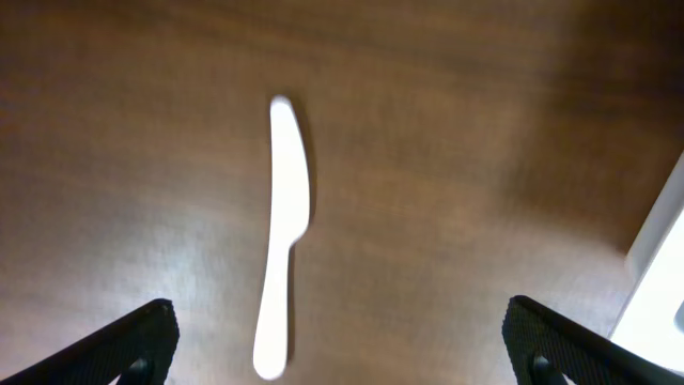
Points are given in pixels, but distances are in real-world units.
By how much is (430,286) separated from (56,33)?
25.6 cm

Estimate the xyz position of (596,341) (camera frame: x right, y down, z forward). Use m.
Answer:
(0.049, 0.029, 0.067)

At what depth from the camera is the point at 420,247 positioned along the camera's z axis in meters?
0.194

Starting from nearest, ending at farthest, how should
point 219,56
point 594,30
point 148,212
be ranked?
point 594,30, point 219,56, point 148,212

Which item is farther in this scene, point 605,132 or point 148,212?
point 148,212

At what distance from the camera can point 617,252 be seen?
17.9cm

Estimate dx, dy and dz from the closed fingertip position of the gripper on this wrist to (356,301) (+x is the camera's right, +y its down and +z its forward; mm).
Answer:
(9, 31, 113)

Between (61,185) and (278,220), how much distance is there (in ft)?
0.474

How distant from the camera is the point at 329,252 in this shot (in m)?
0.203

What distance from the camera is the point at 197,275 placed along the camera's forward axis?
0.722ft

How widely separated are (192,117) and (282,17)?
0.074 meters

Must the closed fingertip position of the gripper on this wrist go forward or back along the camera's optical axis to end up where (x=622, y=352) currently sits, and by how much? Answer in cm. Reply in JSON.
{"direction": "back", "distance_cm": 3.2}

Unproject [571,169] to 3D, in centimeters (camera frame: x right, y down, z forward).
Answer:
(11.4, -1.2, 17.3)

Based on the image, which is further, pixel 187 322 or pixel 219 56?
pixel 187 322

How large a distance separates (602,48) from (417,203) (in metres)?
0.111

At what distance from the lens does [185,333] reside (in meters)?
0.233

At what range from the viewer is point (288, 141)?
18.9 cm

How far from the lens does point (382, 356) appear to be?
0.706 feet

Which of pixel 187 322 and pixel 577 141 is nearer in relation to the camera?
pixel 577 141

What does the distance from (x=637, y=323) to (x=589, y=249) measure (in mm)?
52

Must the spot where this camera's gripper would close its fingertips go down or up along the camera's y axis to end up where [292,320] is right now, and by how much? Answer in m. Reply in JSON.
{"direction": "down", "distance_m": 0.046}

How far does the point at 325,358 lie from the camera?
22.2 cm

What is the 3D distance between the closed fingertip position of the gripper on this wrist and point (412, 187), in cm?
10.5

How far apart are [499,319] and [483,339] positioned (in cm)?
1.6

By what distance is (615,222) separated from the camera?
0.176 m

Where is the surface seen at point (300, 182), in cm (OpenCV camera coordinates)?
(-2.4, -0.6, 19.3)

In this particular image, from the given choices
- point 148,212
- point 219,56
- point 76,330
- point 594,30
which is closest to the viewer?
point 594,30
